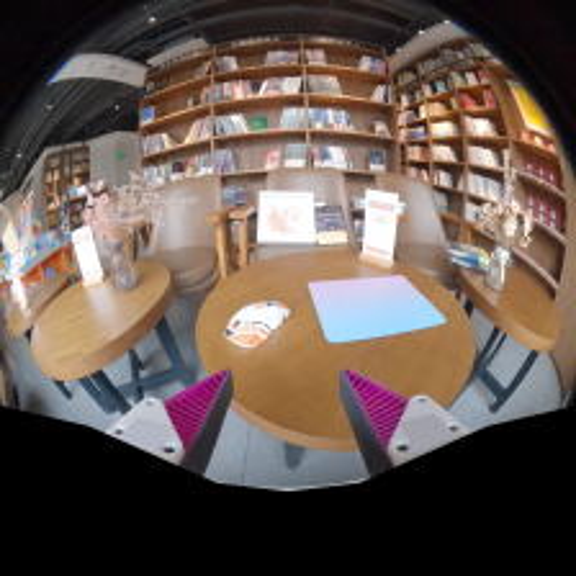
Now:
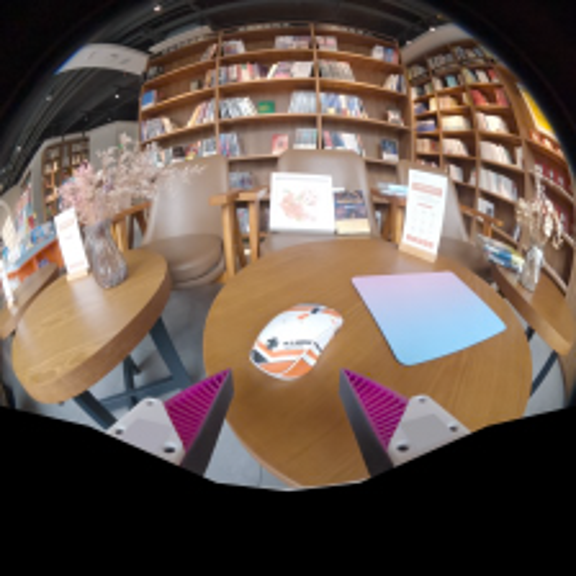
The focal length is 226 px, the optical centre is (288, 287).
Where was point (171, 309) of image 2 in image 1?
[173, 312]
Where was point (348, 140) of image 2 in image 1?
[335, 153]
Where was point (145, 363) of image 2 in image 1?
[149, 360]
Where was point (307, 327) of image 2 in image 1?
[261, 314]
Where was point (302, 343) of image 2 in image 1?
[256, 324]
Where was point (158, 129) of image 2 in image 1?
[157, 145]
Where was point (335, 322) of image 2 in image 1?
[283, 312]
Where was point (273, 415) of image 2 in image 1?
[235, 367]
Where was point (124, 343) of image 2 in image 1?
[139, 330]
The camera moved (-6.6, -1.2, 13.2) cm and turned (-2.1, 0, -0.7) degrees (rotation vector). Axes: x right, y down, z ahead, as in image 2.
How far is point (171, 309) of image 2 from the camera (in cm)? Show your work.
Same point in image 1: (173, 312)
Lens distortion: too large to triangulate
Depth by eye ≈ 121.1 cm
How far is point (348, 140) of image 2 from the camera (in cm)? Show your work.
Same point in image 1: (335, 153)
Lens distortion: too large to triangulate
Depth by eye ≈ 154.3 cm
